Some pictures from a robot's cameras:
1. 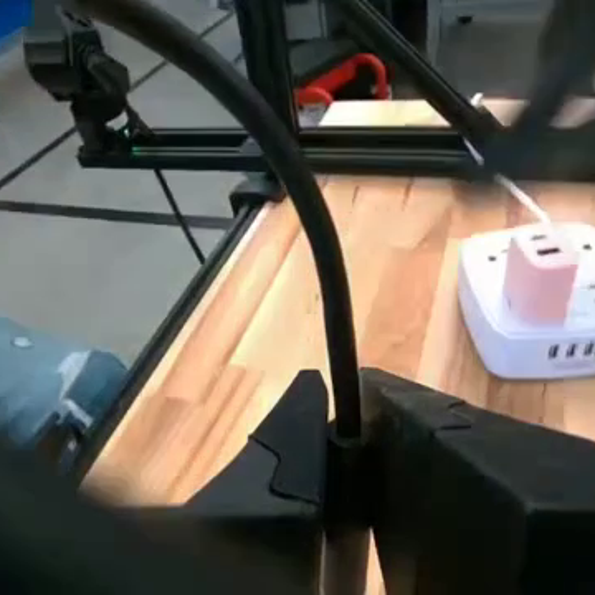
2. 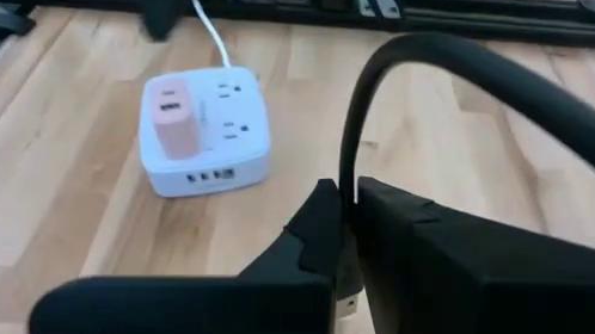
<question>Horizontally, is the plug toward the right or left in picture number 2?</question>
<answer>left</answer>
